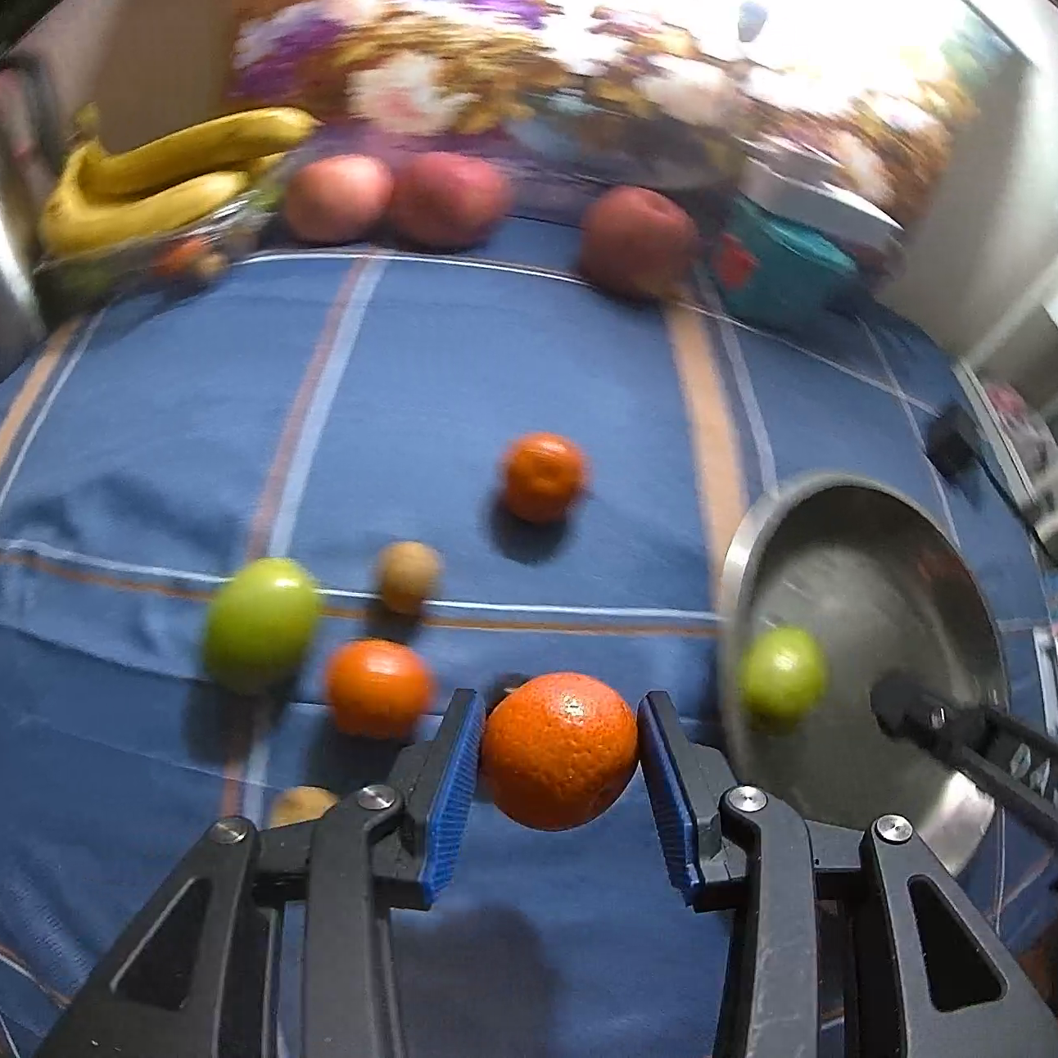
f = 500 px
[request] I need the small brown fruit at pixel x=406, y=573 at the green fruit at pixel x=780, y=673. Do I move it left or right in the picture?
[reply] right
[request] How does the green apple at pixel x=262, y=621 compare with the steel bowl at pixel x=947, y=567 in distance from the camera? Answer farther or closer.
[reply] closer
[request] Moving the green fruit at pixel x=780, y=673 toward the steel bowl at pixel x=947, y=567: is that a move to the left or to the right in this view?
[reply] right
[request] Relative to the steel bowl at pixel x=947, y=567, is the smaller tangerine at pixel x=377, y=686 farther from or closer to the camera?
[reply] closer
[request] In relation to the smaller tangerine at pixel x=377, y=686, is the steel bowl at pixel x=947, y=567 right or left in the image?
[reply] right
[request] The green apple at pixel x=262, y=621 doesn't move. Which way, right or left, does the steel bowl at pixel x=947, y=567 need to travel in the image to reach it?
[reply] left
